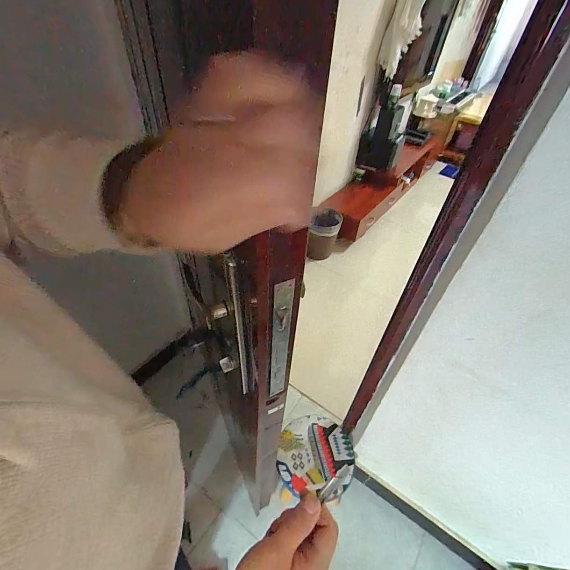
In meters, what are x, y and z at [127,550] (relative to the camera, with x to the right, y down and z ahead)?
(-0.126, 0.211, 0.250)

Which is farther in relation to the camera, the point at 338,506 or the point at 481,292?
the point at 338,506

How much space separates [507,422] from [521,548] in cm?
46.6

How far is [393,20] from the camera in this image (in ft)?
5.300

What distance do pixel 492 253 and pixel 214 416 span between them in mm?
1140

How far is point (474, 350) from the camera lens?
1.841ft

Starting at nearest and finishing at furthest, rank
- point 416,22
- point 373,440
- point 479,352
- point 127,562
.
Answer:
point 127,562 < point 479,352 < point 373,440 < point 416,22

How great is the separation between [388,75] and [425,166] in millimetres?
913

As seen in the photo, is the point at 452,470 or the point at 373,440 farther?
the point at 373,440

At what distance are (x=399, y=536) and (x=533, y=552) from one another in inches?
14.86

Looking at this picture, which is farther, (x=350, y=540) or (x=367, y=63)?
(x=367, y=63)

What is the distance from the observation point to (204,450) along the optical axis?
1.199 metres

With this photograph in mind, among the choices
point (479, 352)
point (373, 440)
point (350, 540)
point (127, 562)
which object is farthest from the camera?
point (350, 540)

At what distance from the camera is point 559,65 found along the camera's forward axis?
0.346 meters

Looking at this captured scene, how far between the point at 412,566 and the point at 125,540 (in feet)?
3.608

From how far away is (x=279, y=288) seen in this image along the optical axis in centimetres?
32.1

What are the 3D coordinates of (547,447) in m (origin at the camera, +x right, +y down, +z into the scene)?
(0.508, 0.315, 0.607)

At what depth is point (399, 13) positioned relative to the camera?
5.151 ft

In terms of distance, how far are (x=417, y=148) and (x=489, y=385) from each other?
2.056 meters

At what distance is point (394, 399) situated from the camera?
0.799m

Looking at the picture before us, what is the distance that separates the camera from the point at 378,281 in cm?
200.6

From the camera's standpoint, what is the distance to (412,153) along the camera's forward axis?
2181 millimetres

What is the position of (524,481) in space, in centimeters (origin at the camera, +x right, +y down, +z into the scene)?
(53.8, 44.2, 70.4)
